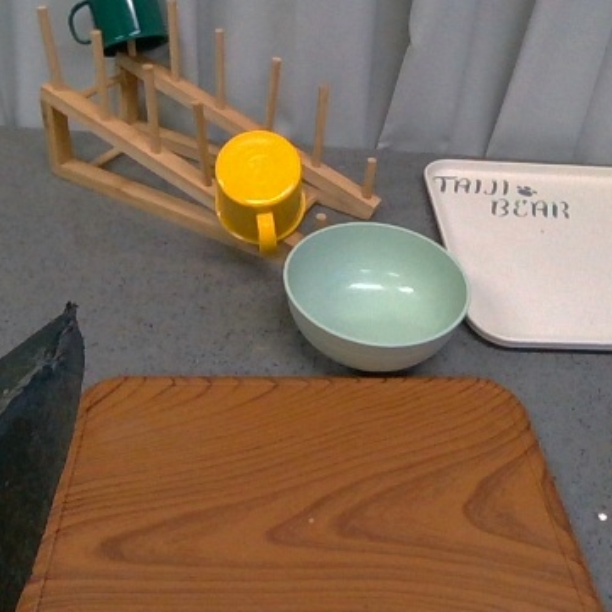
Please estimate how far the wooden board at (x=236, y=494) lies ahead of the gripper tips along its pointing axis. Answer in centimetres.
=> 18.2
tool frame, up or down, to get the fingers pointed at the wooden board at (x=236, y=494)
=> down
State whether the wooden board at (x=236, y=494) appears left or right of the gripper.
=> left
